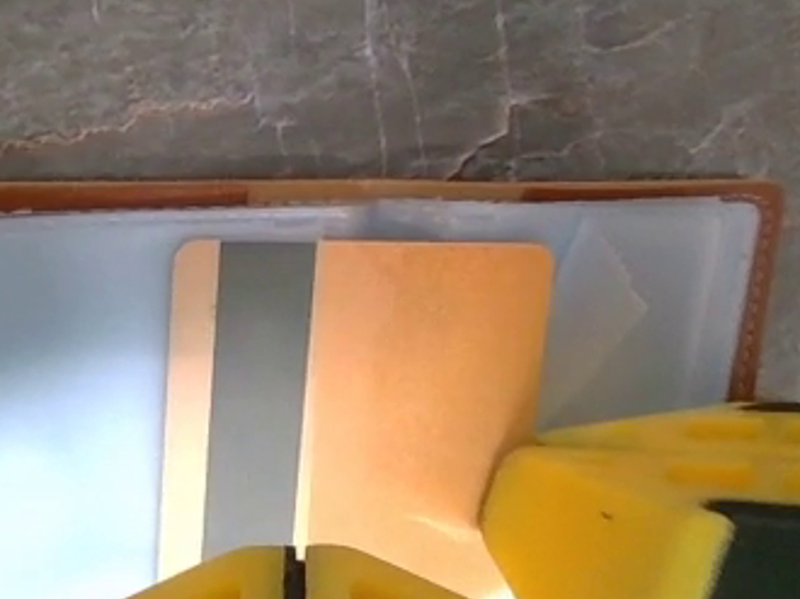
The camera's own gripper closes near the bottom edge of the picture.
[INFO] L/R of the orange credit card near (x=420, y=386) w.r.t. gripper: right
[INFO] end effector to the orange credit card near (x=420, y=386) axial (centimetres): 4.4
